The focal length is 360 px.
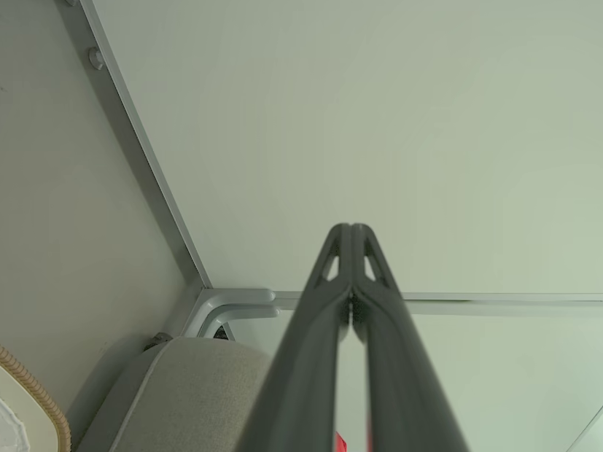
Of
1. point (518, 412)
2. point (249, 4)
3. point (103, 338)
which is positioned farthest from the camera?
point (518, 412)

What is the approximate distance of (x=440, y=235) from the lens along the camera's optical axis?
68.6 cm

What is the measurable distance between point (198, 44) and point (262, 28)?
10.6 cm

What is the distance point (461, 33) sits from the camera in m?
0.487

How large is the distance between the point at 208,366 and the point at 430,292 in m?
0.480

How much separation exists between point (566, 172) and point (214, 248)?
699mm

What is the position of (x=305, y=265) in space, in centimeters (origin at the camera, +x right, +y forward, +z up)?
(0.9, 79.0, -8.6)

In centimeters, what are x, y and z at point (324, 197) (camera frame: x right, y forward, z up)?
(4.4, 68.7, 5.4)

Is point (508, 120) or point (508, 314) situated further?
point (508, 314)

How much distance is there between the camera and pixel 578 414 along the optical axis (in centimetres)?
90.4

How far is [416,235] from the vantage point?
2.288 feet

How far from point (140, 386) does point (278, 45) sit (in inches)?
23.38

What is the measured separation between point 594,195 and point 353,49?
479 millimetres

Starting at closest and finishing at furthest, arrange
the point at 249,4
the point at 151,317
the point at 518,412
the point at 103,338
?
the point at 249,4, the point at 103,338, the point at 151,317, the point at 518,412

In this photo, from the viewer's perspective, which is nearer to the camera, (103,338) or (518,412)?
(103,338)

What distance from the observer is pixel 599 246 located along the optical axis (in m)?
0.621

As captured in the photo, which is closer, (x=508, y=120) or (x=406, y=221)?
(x=508, y=120)

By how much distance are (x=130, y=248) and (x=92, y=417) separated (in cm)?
29.5

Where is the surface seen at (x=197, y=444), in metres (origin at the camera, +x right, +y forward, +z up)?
(-0.152, 0.525, -0.321)

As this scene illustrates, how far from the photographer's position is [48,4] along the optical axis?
54.8 cm

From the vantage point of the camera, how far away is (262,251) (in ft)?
2.603

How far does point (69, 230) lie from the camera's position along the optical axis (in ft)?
1.917

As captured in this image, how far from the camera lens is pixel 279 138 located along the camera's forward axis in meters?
0.638
